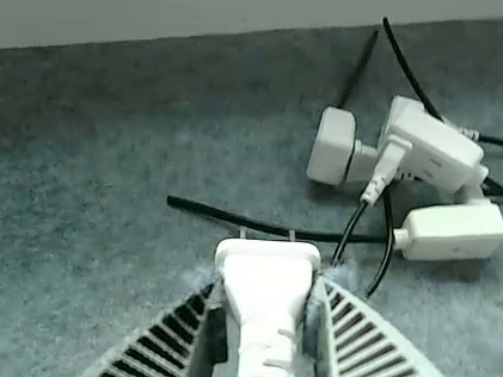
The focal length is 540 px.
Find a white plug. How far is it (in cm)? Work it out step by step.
Location: (442, 232)
Endpoints: (448, 206), (453, 259)
Span in the image = sqrt((453 - 448)**2 + (259 - 206)**2) = 53 px
Physical span ~ 2.9 cm
Depth = focal length * physical span / span in the image = 540 * 2.9 / 53 = 29.5 cm
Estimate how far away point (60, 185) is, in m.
0.311
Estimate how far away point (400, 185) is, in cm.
33.3
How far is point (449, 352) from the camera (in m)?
0.262
